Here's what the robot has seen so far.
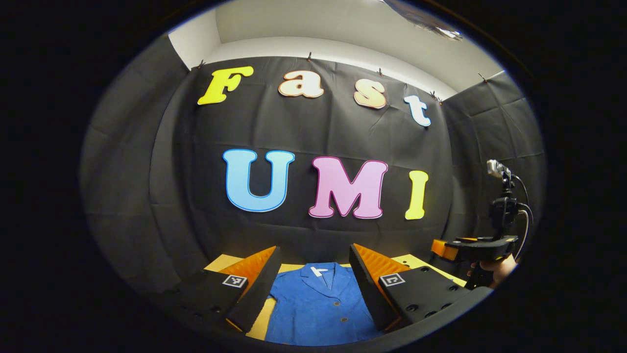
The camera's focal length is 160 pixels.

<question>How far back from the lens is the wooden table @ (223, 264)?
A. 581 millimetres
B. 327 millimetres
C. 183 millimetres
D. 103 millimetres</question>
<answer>A</answer>
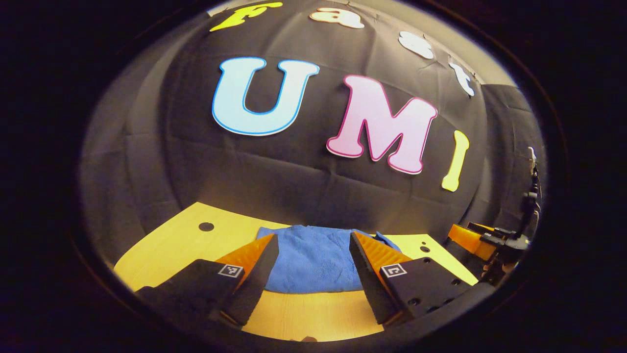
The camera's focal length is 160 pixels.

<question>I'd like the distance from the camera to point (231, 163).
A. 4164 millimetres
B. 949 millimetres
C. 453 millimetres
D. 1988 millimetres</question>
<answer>C</answer>
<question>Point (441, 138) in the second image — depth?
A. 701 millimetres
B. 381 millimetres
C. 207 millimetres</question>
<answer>B</answer>
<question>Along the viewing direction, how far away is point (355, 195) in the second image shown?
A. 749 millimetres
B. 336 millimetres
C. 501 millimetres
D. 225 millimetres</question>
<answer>C</answer>
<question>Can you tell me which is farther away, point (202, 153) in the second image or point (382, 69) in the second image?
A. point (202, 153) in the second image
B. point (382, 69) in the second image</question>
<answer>A</answer>
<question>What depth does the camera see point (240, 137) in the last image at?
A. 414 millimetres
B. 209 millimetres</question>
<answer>A</answer>
